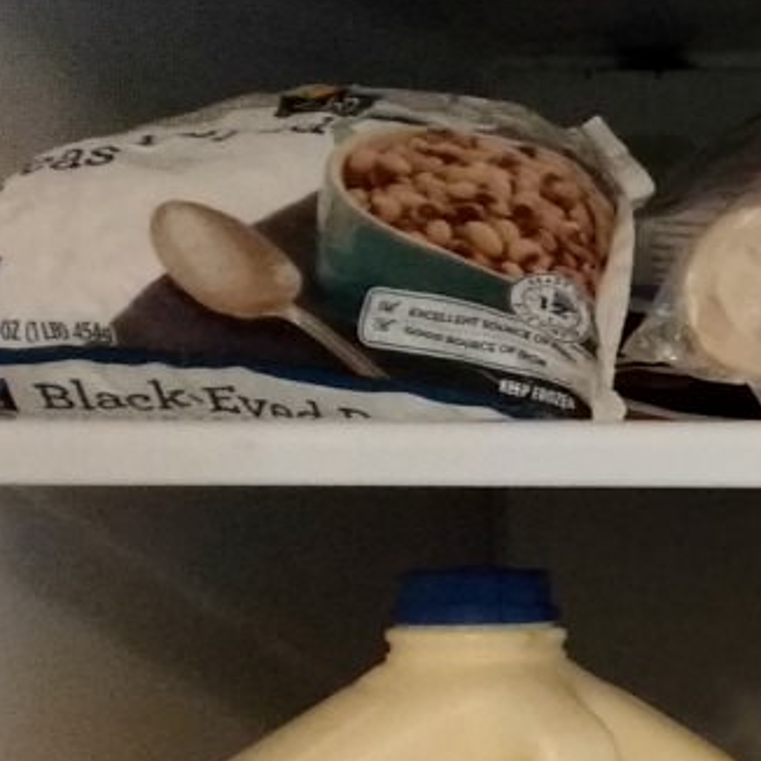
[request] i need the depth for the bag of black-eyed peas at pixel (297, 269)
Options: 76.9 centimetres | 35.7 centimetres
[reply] 76.9 centimetres
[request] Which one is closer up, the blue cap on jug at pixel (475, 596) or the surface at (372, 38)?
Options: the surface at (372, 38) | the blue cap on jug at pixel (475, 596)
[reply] the blue cap on jug at pixel (475, 596)
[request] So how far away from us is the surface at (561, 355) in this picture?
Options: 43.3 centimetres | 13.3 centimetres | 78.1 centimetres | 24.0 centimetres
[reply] 78.1 centimetres
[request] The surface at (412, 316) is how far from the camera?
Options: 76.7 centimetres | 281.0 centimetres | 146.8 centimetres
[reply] 76.7 centimetres
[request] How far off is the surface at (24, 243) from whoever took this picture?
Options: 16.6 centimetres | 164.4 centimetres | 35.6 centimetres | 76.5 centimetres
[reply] 76.5 centimetres
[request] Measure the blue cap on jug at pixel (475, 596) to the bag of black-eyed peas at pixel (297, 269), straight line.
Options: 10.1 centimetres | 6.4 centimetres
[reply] 10.1 centimetres
